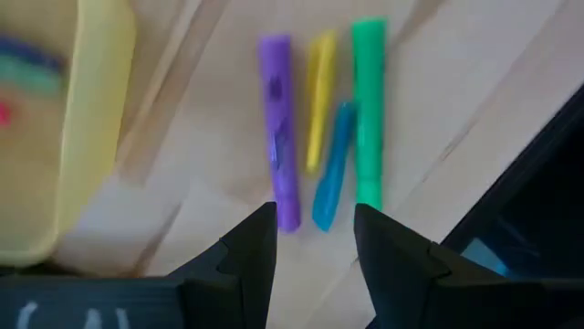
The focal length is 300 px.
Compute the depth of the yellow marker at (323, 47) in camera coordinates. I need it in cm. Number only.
17

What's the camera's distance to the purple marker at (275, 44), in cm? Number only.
16

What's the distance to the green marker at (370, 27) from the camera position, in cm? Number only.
16

